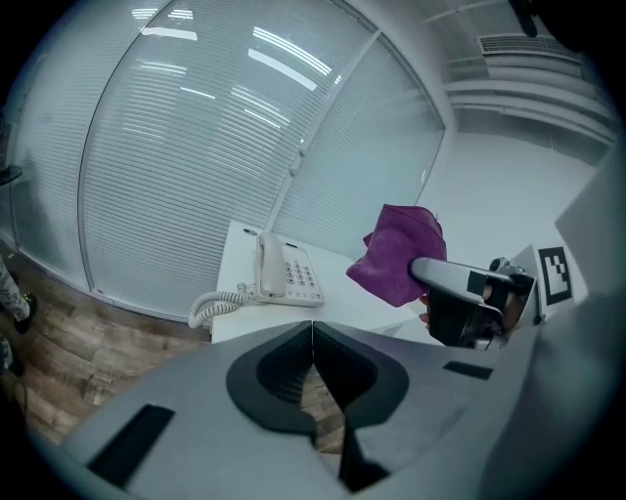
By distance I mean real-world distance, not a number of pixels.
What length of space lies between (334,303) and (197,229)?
705mm

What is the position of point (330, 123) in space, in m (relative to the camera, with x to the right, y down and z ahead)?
(0.073, -0.682, 0.649)

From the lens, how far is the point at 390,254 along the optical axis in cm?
15.5

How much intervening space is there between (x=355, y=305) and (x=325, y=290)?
11.0cm

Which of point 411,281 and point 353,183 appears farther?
point 353,183

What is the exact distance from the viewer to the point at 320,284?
1.555 ft

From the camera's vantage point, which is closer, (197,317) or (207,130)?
(197,317)

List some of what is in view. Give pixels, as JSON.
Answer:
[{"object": "telephone", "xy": [285, 272]}]

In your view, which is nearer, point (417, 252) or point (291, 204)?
point (417, 252)

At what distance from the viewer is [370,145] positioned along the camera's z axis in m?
0.798

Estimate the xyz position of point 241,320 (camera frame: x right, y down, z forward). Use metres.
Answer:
(-0.123, 0.116, 0.212)

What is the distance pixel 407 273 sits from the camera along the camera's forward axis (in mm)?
146

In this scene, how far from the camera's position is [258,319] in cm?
23.3

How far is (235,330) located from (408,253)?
0.256m

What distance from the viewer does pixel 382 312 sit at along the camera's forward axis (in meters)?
0.480

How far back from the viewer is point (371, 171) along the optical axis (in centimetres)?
88.1

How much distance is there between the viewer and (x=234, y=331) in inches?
7.39

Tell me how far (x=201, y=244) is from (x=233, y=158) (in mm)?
446
